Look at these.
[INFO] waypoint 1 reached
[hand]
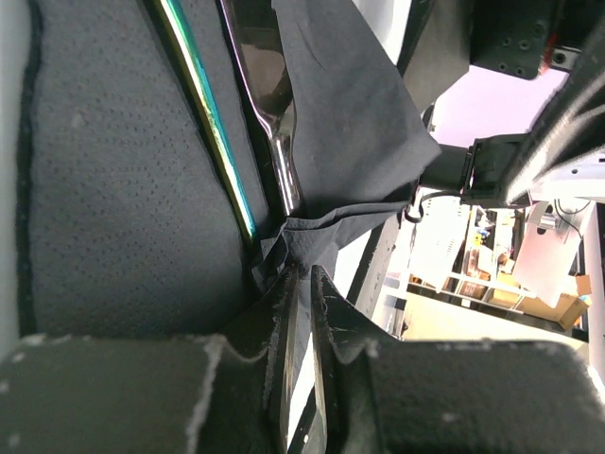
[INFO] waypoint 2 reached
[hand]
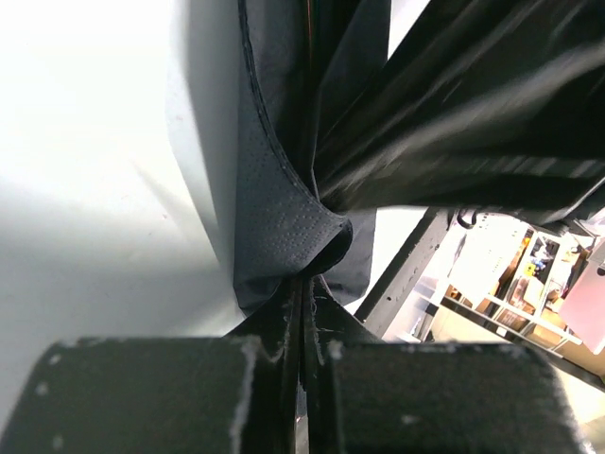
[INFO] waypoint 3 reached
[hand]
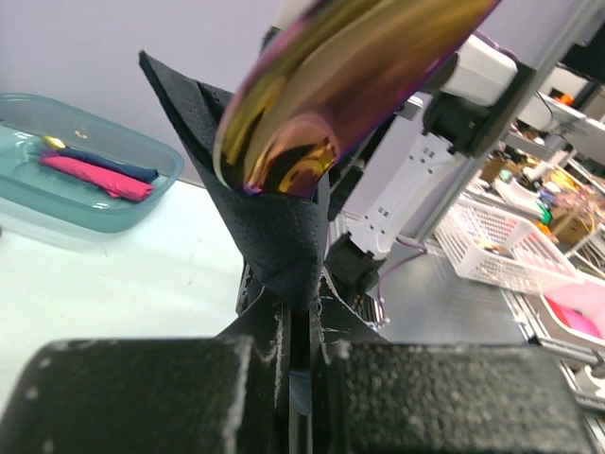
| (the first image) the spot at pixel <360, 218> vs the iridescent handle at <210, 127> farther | The spot at pixel <360, 218> |
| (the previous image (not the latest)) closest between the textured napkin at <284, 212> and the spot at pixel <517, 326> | The textured napkin at <284, 212> |
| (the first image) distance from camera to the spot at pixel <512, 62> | 20.4cm |
